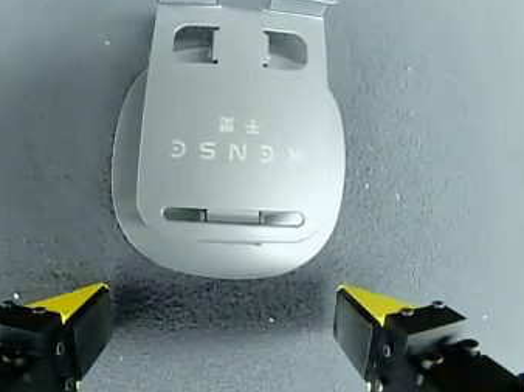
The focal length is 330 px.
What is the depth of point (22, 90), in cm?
11.5
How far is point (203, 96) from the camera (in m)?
0.098
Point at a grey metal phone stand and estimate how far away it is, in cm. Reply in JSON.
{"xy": [230, 146], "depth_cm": 9.7}
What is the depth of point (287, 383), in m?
0.110
